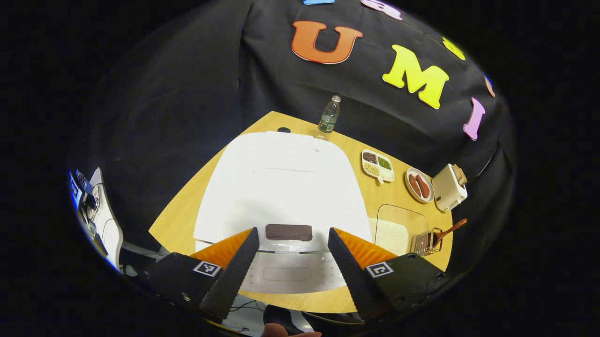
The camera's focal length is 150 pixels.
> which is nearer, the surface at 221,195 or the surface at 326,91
The surface at 221,195
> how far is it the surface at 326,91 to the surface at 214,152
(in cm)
70.5 cm
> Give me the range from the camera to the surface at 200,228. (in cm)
14.0 cm
